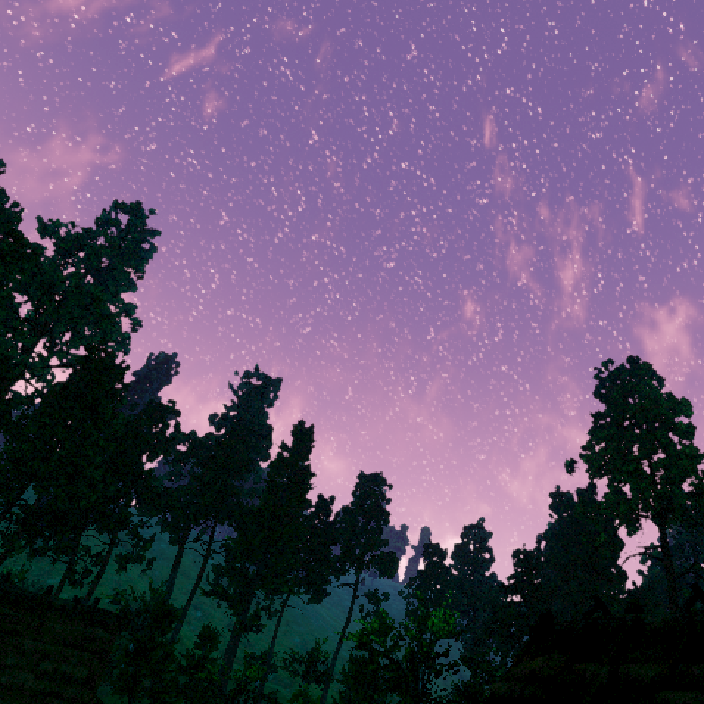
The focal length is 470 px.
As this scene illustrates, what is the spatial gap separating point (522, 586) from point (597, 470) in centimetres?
1746

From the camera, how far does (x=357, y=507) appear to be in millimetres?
65845

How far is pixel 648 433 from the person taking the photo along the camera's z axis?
56.5 metres

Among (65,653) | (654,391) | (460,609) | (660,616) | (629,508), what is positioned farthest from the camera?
(460,609)

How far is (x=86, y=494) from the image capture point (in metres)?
44.4

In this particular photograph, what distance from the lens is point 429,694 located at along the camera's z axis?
3001 centimetres

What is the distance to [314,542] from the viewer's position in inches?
2338

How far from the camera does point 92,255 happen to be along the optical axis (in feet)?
227

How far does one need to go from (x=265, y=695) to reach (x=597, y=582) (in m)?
48.1

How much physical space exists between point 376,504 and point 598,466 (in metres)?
29.9

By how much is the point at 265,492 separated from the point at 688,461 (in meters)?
51.2

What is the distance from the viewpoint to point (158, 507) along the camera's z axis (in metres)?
52.1

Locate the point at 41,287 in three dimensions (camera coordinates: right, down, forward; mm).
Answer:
(-36669, -7379, 60712)

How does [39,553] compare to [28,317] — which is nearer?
[39,553]

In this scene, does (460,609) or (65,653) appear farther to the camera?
(460,609)

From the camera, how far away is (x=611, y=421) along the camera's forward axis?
6147 cm

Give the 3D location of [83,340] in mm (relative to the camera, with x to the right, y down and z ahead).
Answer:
(-33137, -1111, 62420)

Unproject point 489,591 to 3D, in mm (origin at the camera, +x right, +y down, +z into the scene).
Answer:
(19606, 34069, 63448)

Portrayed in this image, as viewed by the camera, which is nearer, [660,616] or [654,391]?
[660,616]

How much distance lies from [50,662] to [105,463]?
37.2 m

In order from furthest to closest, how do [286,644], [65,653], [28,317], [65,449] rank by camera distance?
1. [286,644]
2. [28,317]
3. [65,449]
4. [65,653]

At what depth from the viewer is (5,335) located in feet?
209

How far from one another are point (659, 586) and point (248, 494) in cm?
5868
